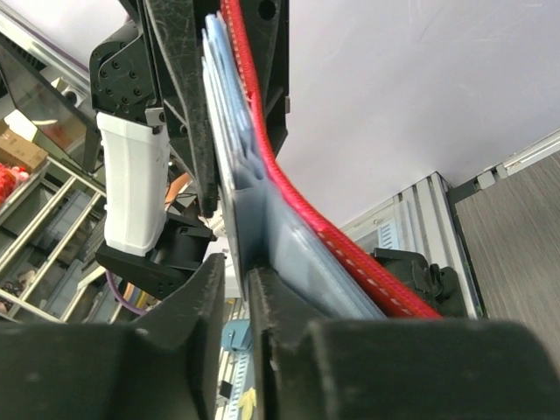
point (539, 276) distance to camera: 18 inches
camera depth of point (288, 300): 4 inches
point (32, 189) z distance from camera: 146 inches
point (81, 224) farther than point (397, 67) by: 127 inches
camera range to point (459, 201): 24 inches
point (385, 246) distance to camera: 27 inches
